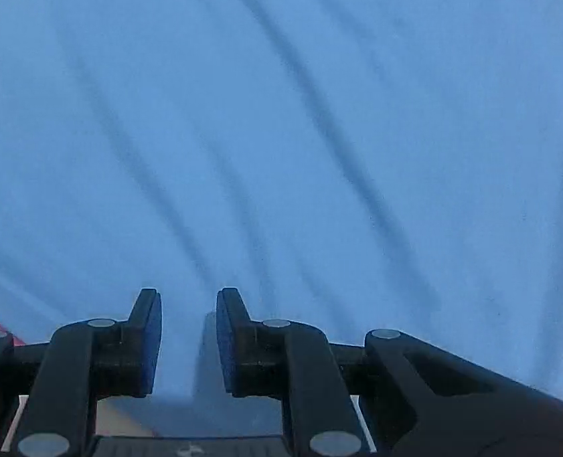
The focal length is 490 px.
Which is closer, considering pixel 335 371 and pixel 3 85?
pixel 335 371

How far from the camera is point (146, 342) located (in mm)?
92

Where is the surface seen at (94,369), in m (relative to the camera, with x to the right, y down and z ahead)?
(-0.031, 0.024, 0.078)

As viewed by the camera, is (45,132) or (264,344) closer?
(264,344)

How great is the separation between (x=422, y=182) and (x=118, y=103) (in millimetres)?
144

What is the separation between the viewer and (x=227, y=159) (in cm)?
21.4

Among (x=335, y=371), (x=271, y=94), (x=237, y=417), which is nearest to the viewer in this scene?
(x=335, y=371)

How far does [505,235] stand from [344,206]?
0.08 m

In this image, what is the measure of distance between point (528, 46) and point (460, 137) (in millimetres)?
94

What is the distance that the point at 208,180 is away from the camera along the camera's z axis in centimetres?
20.8

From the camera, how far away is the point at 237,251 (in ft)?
0.65

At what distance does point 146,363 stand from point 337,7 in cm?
22.8

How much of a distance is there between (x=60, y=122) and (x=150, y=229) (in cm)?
6.9

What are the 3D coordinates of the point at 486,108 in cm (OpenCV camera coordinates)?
(11.0, -6.0, 24.3)

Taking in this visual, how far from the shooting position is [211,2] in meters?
0.24

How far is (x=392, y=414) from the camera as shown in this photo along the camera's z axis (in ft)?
0.25

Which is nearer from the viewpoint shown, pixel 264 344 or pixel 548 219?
pixel 264 344

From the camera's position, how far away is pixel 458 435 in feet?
0.20

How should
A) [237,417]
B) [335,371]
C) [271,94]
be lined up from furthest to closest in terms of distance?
[271,94], [237,417], [335,371]

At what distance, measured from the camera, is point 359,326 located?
0.20 metres

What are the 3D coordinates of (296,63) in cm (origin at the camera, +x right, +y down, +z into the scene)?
(0.9, -8.1, 23.8)

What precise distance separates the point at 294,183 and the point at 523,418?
162mm

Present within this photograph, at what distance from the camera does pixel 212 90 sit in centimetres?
22.4
